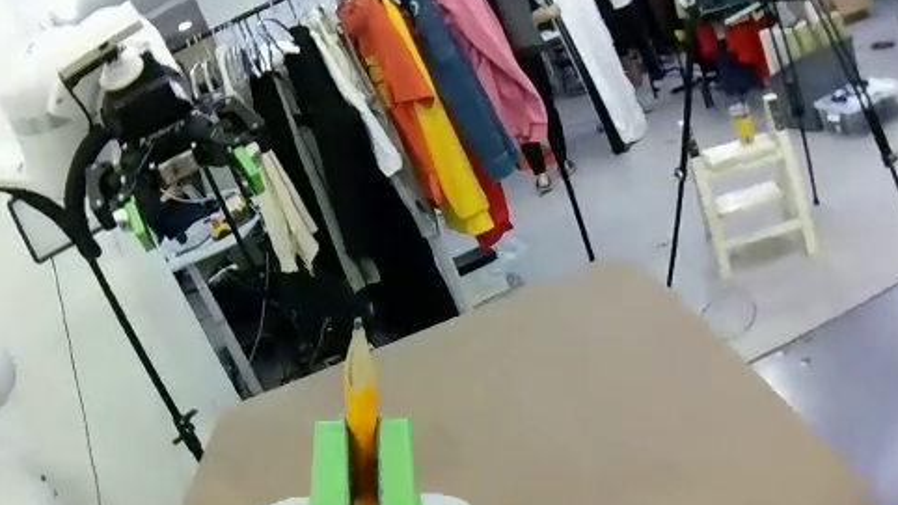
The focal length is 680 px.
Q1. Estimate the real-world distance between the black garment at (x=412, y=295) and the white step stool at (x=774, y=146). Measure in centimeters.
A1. 151.8 centimeters

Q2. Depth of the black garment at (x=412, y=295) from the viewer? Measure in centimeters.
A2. 197.8 centimeters

